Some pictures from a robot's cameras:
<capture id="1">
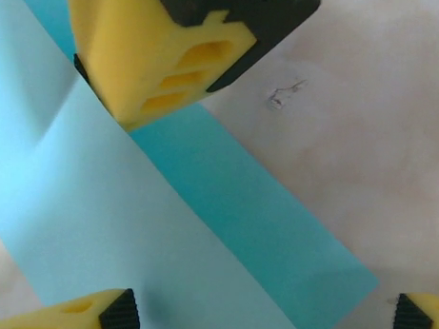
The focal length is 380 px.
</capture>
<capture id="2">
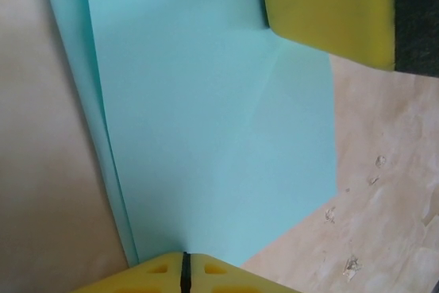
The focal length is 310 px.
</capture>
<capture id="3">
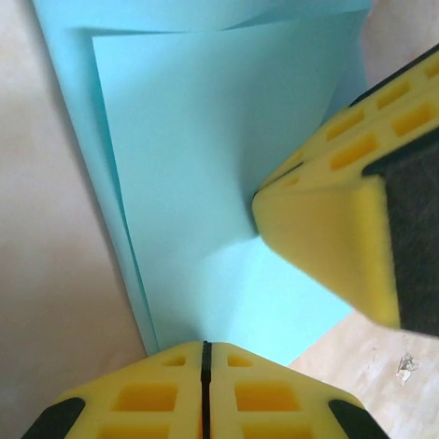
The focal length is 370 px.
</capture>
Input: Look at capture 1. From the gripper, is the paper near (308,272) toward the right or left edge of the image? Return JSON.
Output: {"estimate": "right"}
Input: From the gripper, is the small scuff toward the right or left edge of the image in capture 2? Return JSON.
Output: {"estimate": "right"}
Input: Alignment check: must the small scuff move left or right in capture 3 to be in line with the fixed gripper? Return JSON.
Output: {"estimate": "left"}
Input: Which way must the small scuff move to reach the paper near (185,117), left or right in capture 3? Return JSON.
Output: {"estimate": "left"}
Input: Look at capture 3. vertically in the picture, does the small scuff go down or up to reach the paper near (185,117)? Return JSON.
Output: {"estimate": "up"}
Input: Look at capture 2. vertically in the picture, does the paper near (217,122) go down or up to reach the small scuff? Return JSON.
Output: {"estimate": "down"}
